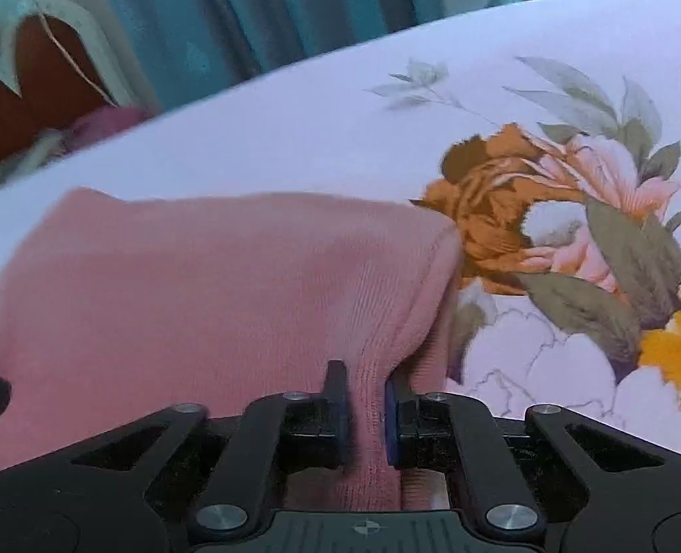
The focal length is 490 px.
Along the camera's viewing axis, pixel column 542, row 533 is 0.053 m out.
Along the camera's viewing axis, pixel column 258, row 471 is 0.068 m out.
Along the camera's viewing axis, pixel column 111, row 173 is 0.393 m out.
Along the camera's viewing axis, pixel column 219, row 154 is 0.338 m out.
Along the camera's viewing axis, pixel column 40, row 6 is 1.077 m out.
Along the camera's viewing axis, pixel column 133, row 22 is 1.088 m out.
